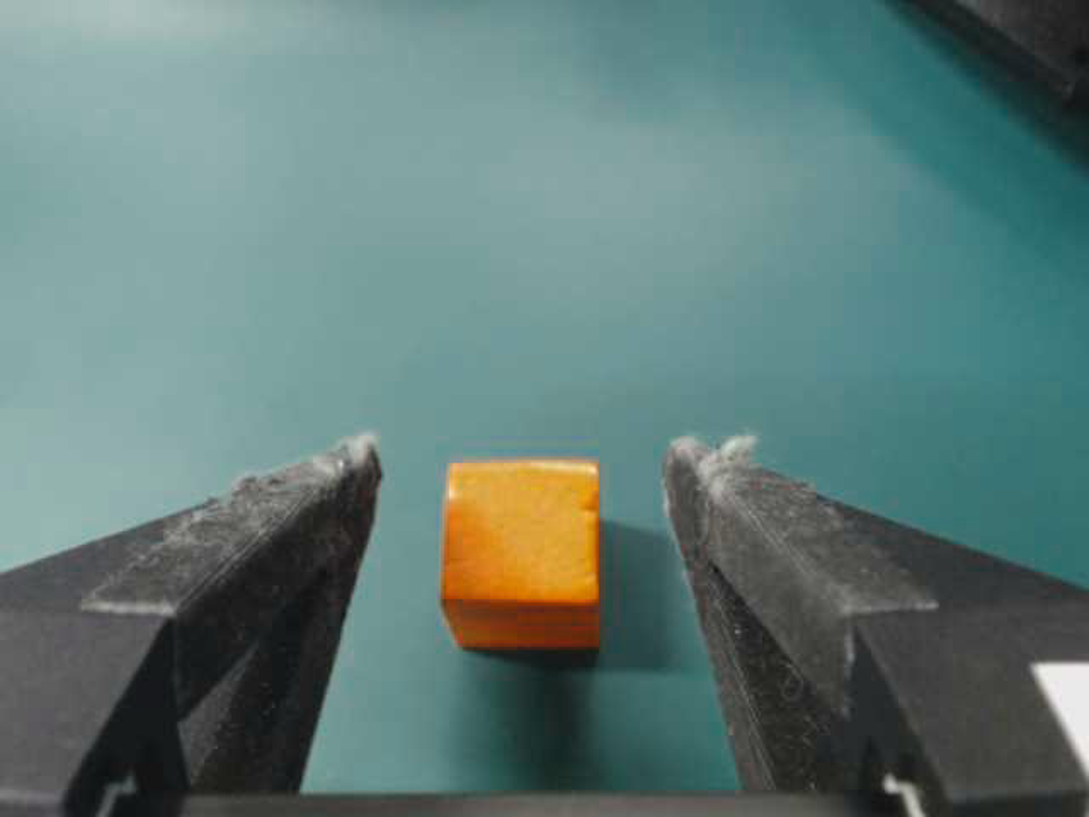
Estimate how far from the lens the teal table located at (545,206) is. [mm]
about 227 millimeters
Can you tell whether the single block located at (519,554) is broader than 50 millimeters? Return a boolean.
false
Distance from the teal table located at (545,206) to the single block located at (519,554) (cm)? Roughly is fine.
about 9 centimeters
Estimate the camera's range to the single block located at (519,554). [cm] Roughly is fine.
about 16 centimeters
